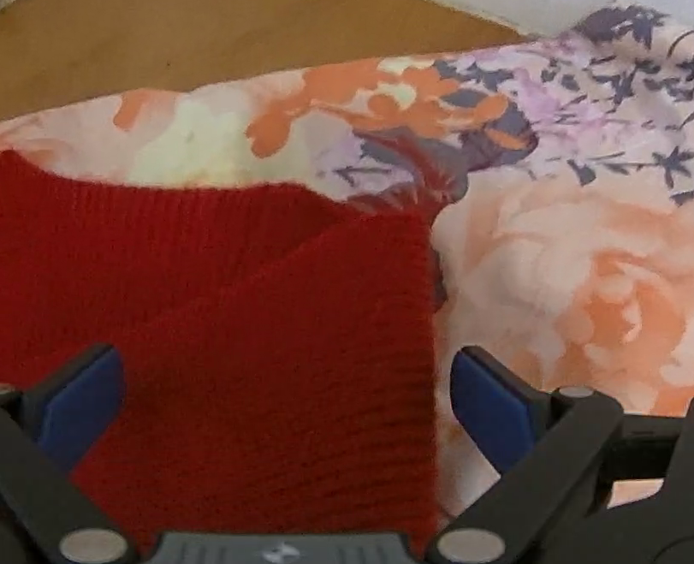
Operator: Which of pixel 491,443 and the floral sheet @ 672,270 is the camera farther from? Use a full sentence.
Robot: Of pixel 491,443 and the floral sheet @ 672,270, the more remote from the camera is the floral sheet @ 672,270.
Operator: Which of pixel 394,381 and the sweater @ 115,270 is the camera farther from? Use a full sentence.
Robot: Of pixel 394,381 and the sweater @ 115,270, the more remote from the camera is the sweater @ 115,270.
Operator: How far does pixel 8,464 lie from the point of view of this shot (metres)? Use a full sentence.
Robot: From the lens, pixel 8,464 is about 0.070 metres away.
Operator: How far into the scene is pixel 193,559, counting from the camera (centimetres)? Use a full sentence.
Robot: The camera is separated from pixel 193,559 by 5.7 centimetres.
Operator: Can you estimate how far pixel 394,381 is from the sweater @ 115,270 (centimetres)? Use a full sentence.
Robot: A string stretched from the sweater @ 115,270 to pixel 394,381 would measure 10.8 centimetres.
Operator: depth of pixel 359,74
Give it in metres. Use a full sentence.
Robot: Seen from the camera, pixel 359,74 lies at a depth of 0.278 metres.
